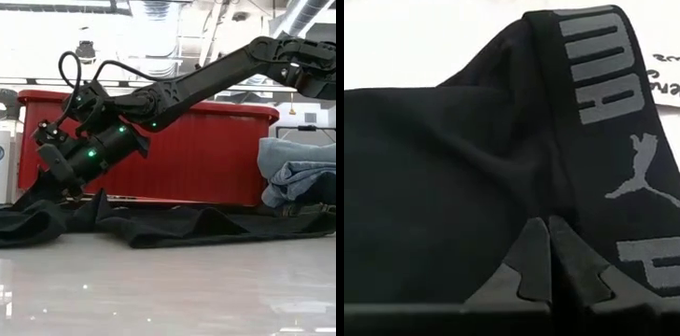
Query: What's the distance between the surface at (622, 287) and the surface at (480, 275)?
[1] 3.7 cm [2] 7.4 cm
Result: 2
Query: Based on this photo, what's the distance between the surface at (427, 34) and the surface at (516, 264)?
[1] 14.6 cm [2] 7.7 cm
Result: 1
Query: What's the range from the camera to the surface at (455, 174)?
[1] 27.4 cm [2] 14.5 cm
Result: 2
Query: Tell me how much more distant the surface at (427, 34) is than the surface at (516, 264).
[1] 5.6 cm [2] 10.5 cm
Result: 2
